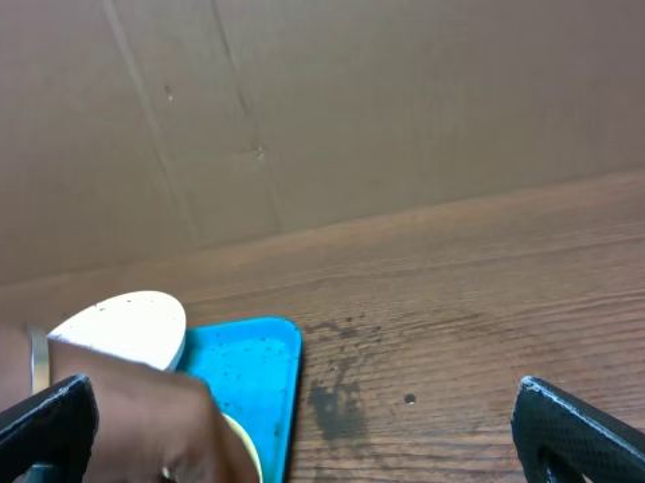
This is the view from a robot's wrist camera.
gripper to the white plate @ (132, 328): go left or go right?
left
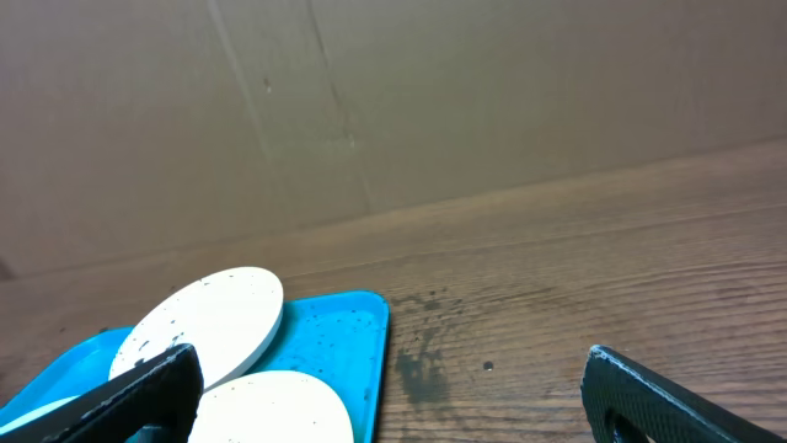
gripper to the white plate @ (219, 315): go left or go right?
left
